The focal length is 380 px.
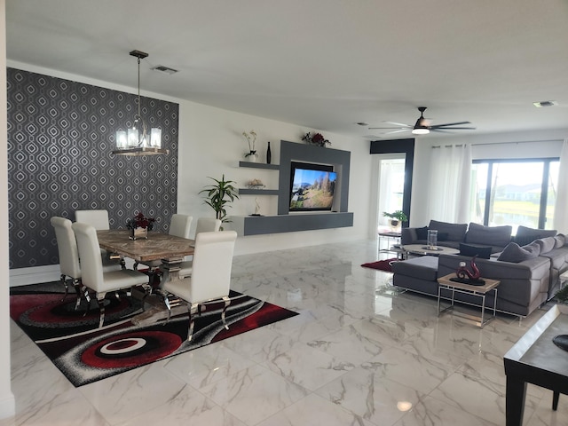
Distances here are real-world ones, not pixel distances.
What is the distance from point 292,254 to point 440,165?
436cm

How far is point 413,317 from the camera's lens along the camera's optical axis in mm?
4258

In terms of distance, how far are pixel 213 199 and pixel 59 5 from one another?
381cm

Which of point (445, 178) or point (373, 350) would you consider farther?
point (445, 178)

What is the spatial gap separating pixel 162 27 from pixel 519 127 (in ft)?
23.5

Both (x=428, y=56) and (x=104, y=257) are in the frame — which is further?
(x=104, y=257)

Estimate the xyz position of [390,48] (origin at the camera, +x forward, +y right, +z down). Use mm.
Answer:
(3625, 1022, -1586)

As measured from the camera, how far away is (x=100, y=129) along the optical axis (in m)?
5.39

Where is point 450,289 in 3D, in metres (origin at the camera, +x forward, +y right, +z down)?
(4.69, 2.07, 0.96)

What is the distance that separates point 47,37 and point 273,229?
483cm

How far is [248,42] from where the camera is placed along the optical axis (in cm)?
363

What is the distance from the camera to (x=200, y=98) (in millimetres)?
6086

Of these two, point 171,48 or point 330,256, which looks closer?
point 171,48

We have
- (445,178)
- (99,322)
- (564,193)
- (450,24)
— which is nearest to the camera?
(450,24)

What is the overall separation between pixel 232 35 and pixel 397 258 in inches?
220

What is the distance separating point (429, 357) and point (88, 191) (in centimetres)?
477

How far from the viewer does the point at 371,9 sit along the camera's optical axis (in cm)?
285

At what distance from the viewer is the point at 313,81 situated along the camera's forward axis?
4863 millimetres

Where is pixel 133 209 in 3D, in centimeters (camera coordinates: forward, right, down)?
(579, -232, -6)

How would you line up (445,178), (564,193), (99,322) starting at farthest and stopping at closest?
(445,178) → (564,193) → (99,322)

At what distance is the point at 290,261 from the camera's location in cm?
708

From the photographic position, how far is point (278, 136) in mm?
7961

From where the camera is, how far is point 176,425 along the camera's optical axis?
222 cm
